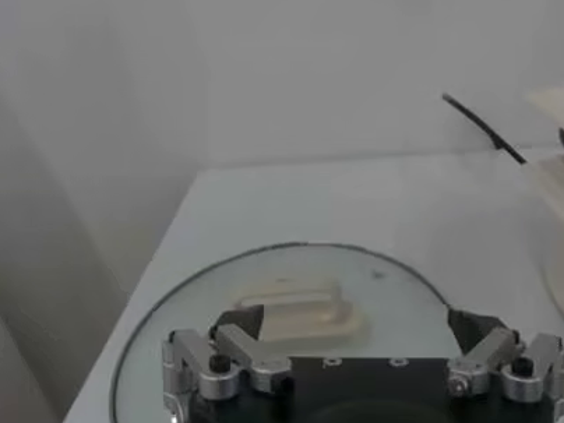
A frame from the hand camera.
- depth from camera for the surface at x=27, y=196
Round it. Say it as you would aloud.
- Seventy-six centimetres
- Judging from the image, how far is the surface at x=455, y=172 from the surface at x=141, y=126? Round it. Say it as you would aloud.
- Forty-five centimetres
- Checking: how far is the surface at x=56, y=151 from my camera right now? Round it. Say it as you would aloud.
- Seventy-one centimetres
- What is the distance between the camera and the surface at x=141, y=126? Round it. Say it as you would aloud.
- Sixty-eight centimetres
